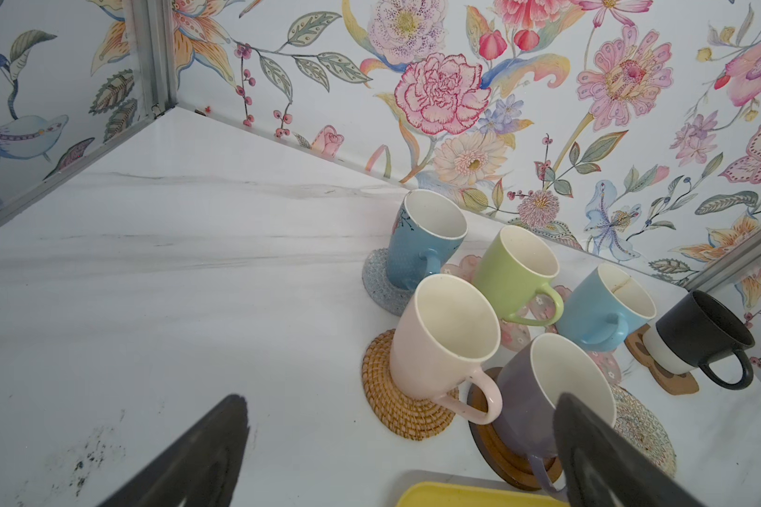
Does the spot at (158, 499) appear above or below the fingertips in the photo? below
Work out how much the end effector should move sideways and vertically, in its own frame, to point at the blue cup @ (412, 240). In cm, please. 1.7 cm right, 7.4 cm down
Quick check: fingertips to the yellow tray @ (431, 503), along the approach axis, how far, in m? 0.078 m
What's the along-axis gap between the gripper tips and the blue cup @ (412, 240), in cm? 24.7 cm
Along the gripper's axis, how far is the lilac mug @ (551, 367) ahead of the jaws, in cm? 16.8 cm
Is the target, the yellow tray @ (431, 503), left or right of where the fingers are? right
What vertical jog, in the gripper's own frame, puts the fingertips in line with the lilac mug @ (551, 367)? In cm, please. 17.1 cm down
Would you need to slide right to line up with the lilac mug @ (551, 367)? yes
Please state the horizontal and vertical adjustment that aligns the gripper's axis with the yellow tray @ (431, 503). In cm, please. 2.7 cm right, 21.4 cm down
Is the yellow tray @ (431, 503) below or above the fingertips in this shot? below
